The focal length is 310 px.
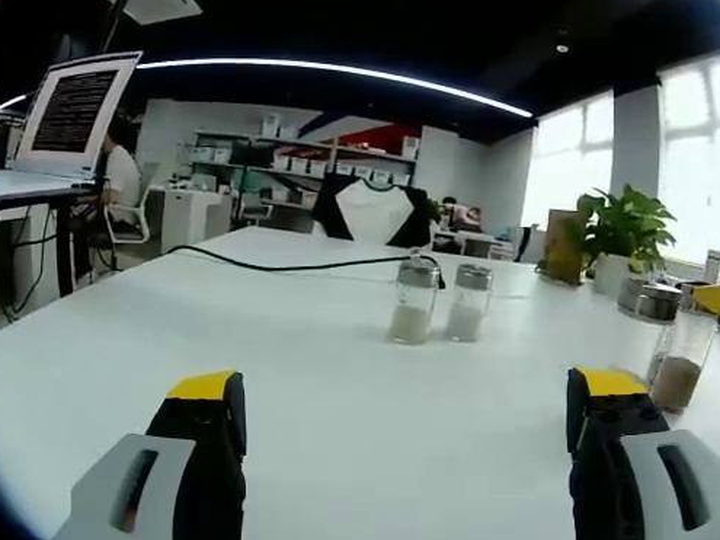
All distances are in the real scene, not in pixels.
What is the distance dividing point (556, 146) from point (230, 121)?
204.05 inches

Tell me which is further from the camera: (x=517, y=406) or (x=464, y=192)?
(x=464, y=192)

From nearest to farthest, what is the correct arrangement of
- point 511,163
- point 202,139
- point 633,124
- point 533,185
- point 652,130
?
point 652,130
point 633,124
point 533,185
point 511,163
point 202,139

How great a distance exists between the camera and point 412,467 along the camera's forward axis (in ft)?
0.512

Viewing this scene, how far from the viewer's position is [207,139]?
4.650m

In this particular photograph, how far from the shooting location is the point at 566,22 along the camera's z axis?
57.39 inches

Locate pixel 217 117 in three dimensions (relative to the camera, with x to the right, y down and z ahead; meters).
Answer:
(-2.681, -2.617, 4.603)

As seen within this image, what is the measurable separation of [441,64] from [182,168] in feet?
14.971

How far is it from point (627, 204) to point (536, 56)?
259.1 cm

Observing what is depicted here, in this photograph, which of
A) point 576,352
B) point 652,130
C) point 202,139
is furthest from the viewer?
point 202,139

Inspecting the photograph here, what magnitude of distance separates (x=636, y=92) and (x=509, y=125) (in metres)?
2.577

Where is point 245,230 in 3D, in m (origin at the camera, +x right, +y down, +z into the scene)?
(-0.392, -0.124, 0.982)

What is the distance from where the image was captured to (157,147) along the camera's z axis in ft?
14.891

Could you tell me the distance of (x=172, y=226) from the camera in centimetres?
280.5

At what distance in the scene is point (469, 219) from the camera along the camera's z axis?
319.1 cm

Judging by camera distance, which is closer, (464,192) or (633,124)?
(633,124)

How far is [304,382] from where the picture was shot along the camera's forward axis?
24.1 cm

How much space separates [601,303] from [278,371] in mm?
743

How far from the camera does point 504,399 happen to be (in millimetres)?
231

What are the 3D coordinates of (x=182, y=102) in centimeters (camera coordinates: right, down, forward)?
(-352.8, -297.8, 447.0)

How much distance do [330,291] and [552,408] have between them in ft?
1.178

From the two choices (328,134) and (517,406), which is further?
(328,134)

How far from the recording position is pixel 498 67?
260.2cm
